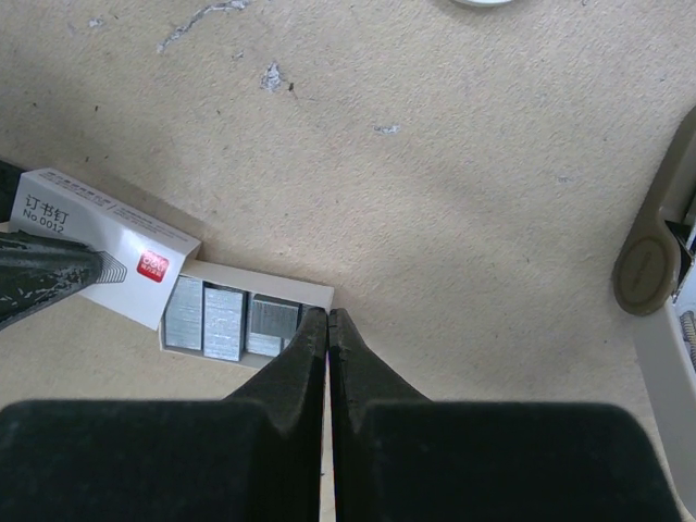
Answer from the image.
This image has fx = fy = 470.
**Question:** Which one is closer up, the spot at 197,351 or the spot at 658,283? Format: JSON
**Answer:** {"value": "spot at 658,283"}

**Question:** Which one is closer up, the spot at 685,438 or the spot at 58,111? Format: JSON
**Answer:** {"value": "spot at 685,438"}

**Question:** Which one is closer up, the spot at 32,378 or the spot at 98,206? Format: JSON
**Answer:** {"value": "spot at 98,206"}

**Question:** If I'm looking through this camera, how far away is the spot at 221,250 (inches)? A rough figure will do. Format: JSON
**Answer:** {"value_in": 6}

